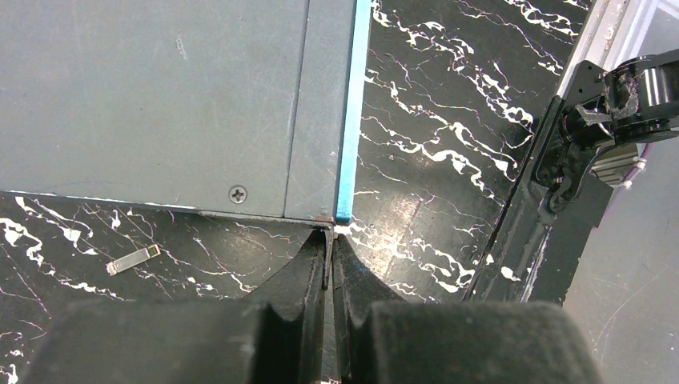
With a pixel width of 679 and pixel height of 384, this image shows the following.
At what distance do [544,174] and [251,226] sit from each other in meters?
0.392

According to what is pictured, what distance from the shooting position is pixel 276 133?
104mm

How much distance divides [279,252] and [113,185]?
12.59 inches

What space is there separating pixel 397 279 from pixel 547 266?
20.5 centimetres

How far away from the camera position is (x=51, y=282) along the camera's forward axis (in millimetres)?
379

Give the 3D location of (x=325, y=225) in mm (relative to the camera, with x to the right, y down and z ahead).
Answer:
(-2, 9, 102)

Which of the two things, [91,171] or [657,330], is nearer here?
[91,171]

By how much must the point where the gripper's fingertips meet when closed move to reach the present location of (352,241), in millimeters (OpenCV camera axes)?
(26, 38, 277)

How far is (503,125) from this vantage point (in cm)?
47.1

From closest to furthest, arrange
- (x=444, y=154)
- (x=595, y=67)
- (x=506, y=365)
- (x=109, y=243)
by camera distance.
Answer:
(x=506, y=365)
(x=109, y=243)
(x=444, y=154)
(x=595, y=67)

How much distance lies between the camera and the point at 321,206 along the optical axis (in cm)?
10.2

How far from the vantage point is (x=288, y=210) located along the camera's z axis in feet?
0.332

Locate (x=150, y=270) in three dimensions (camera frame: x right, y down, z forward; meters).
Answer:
(-0.209, 0.086, 0.394)

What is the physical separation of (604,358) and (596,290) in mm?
86

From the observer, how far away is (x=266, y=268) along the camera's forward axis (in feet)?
1.344

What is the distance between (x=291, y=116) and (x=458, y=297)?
40.0cm

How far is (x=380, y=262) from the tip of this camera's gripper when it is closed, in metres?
0.292

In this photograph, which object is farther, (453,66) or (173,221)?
(453,66)

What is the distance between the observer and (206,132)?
10.4 cm

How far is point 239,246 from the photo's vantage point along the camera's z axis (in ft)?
1.341

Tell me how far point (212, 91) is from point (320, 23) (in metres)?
0.040

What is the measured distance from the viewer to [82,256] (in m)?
0.386

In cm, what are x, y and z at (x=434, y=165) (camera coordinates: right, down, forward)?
(13.2, -4.0, 45.2)

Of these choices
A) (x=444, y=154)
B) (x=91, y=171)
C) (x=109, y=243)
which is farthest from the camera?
(x=444, y=154)

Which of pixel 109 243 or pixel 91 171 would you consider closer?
pixel 91 171

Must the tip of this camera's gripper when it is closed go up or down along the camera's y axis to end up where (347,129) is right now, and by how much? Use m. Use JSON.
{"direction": "up", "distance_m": 0.038}

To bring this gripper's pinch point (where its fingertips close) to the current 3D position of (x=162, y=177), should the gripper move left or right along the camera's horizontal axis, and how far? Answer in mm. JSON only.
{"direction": "left", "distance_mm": 48}
